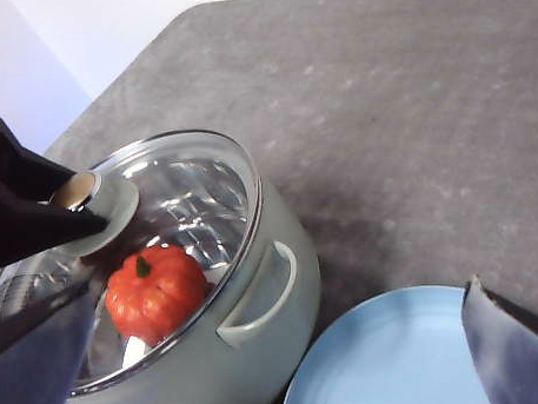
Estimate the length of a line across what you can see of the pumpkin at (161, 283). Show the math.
Actual size ≈ 7.7 cm
Opposite edges: (117, 328), (189, 256)
Size in the image = √((189 − 117)² + (328 − 256)²) = 102 px
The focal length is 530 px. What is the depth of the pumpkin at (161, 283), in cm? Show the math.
Distance = focal length × actual size ÷ size in the image = 530 × 7.7 ÷ 102 = 40.0 cm
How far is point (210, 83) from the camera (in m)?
0.819
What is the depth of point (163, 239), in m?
0.517
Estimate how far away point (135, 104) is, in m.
0.876
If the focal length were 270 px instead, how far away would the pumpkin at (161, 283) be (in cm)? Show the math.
Distance = focal length × actual size ÷ size in the image = 270 × 7.7 ÷ 102 = 20.4 cm
